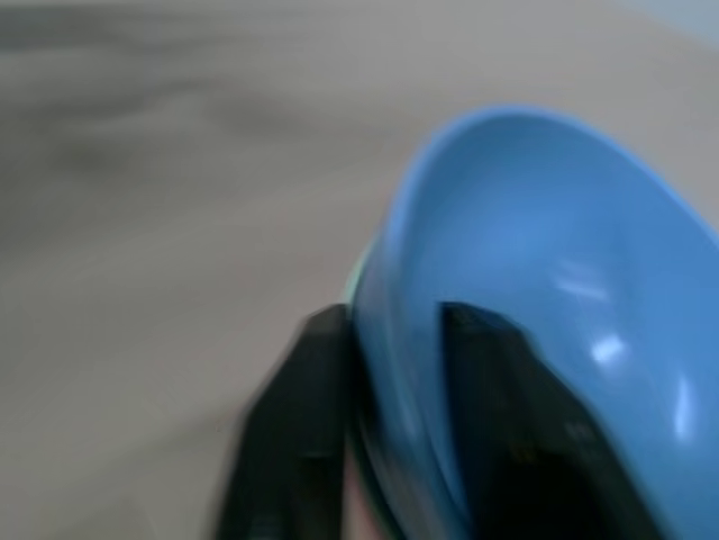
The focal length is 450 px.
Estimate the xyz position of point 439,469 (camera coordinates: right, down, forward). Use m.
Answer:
(0.014, 0.032, 0.071)

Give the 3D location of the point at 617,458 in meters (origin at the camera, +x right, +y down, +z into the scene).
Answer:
(0.037, 0.027, 0.062)

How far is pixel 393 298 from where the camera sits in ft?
0.26

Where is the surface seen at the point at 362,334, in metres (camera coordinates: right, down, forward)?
(0.002, 0.012, 0.083)

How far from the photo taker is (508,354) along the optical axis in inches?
2.79

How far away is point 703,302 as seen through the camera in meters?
0.14

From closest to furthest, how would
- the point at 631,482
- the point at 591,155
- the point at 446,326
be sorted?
1. the point at 631,482
2. the point at 446,326
3. the point at 591,155

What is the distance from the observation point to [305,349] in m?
0.07

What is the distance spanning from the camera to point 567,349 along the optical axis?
0.485 ft

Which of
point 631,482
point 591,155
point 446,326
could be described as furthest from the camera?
point 591,155

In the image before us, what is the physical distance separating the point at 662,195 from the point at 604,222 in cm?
1.9

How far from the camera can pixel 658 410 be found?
145mm

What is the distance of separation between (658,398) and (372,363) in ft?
0.40

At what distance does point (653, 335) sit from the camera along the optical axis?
0.15m

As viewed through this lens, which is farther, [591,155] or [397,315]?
[591,155]

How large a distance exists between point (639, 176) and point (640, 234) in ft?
0.06

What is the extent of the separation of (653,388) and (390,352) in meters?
0.12

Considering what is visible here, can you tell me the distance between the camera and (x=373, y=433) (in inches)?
3.01

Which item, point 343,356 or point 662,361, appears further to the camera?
point 662,361

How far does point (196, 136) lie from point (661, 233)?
0.744ft

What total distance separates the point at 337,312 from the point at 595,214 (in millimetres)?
107

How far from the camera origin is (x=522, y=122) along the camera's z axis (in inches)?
4.56

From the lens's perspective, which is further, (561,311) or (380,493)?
(561,311)
